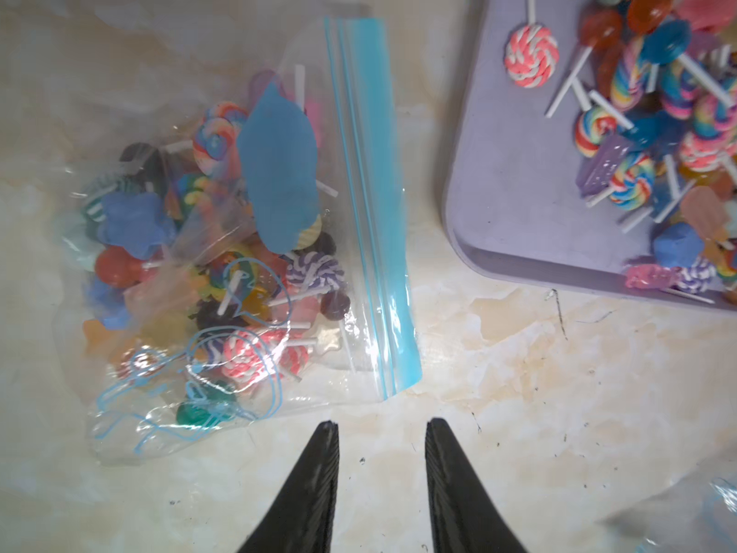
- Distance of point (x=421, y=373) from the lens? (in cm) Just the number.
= 17.9
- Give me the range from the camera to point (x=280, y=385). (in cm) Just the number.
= 16.4
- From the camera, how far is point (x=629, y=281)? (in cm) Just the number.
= 17.4
